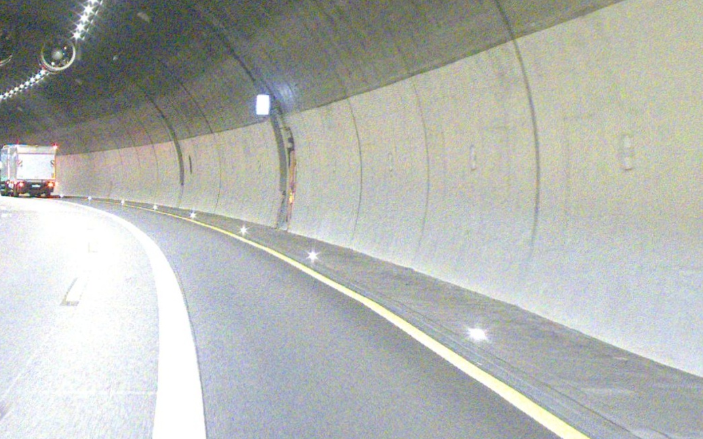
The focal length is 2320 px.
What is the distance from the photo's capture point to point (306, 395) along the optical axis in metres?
15.8

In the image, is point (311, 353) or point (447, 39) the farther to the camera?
point (447, 39)

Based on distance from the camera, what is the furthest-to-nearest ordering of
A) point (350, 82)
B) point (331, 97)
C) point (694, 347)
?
1. point (331, 97)
2. point (350, 82)
3. point (694, 347)

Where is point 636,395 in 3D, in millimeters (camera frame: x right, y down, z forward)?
(1886, 1160, 15472)

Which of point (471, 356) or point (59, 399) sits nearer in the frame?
point (59, 399)

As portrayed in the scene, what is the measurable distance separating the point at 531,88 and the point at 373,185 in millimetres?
20691

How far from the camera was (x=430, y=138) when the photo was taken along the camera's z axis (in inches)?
1504

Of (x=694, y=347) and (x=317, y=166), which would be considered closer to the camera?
(x=694, y=347)

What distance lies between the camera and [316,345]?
20419mm

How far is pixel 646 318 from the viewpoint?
66.6 feet

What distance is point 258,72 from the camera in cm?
6632

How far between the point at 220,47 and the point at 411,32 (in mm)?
35297

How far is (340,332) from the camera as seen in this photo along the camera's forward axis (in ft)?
71.5

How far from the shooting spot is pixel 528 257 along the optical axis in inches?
1083

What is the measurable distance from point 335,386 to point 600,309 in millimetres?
6488

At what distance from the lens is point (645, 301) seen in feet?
67.4

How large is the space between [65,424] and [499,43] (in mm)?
15349

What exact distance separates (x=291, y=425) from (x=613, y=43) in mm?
8547

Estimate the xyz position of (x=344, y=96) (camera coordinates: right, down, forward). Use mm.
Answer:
(-142, -2621, 49897)

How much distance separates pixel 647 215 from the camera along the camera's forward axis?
2114cm

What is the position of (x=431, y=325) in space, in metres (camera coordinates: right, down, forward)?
(0.78, 1.03, 22.83)

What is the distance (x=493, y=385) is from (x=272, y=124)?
54265 mm

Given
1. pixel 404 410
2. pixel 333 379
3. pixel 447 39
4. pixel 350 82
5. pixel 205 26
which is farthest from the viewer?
pixel 205 26
